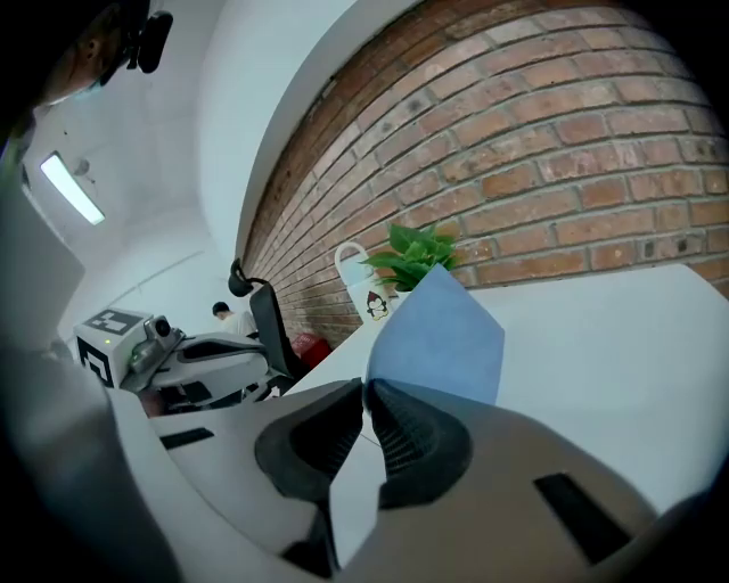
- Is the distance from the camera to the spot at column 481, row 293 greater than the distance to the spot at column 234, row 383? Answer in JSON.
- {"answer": true}
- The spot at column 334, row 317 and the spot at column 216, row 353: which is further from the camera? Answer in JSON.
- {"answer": "spot at column 334, row 317"}
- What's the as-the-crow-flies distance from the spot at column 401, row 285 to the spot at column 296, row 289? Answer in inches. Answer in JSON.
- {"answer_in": 36.3}
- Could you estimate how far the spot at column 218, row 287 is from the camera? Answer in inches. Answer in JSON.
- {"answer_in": 87.2}
